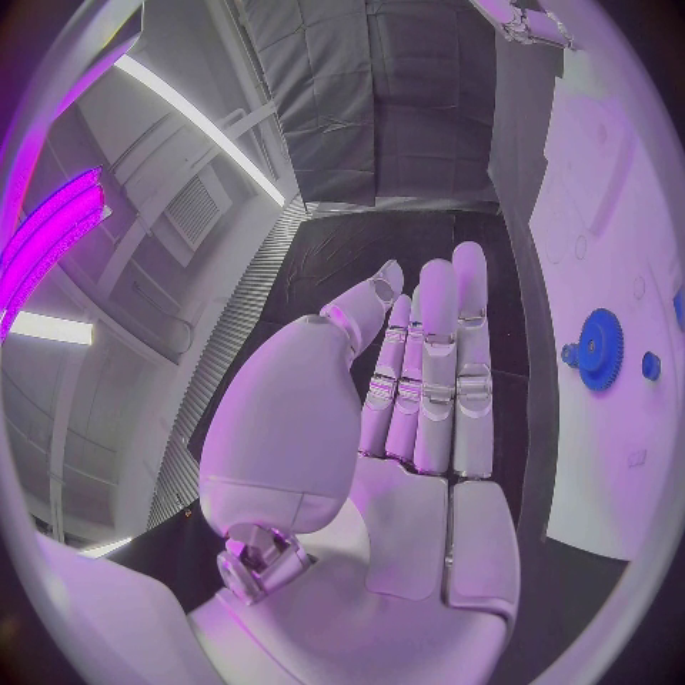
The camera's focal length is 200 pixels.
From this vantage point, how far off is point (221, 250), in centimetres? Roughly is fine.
150
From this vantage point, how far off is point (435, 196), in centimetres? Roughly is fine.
100
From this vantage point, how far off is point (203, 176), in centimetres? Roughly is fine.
126
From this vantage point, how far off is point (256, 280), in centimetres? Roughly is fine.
131
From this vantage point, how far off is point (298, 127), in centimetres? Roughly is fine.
96
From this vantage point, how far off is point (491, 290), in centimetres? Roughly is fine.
73
